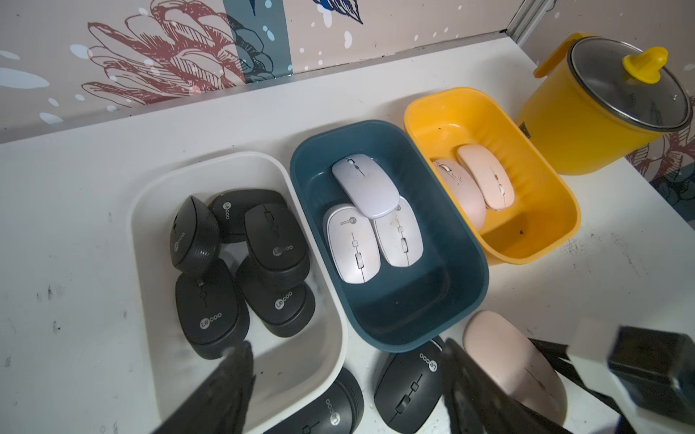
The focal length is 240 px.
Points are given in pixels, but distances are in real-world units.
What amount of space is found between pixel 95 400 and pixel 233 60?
0.45 metres

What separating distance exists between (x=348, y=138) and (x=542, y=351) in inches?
12.02

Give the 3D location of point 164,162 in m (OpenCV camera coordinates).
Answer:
(-0.253, -0.064, 0.340)

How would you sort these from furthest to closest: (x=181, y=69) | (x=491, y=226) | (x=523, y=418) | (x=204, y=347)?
(x=181, y=69), (x=491, y=226), (x=204, y=347), (x=523, y=418)

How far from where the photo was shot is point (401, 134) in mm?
325

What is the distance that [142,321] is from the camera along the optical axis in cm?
20.5

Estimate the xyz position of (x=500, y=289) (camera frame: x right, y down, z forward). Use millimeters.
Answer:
(207, 96, 326)

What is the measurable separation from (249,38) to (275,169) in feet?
0.82

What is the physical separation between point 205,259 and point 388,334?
0.21m

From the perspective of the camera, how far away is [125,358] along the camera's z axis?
0.25 meters

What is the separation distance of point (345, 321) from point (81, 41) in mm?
460

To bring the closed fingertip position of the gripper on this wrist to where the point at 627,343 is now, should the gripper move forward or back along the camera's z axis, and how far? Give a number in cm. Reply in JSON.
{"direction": "forward", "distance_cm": 4.0}

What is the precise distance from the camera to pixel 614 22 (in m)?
0.48

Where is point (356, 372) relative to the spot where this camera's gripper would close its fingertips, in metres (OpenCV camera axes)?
(0.012, 0.114, 0.172)

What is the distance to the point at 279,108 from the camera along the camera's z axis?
1.324 ft

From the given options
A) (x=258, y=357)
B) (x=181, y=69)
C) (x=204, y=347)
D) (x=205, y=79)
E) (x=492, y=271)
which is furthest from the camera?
(x=205, y=79)

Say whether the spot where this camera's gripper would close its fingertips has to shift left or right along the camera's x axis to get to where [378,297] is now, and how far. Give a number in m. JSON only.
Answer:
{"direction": "right", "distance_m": 0.039}

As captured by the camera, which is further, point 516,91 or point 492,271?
point 516,91

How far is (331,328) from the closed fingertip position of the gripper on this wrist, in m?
0.18

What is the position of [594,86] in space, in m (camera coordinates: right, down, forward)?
(0.327, -0.155, 0.319)

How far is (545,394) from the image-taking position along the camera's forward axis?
0.22m

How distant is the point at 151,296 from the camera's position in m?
0.23

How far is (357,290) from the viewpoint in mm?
296

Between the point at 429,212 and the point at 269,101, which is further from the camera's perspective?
the point at 269,101

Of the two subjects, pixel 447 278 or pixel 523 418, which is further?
pixel 447 278

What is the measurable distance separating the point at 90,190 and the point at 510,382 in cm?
51.6

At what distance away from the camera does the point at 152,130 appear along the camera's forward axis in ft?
1.17
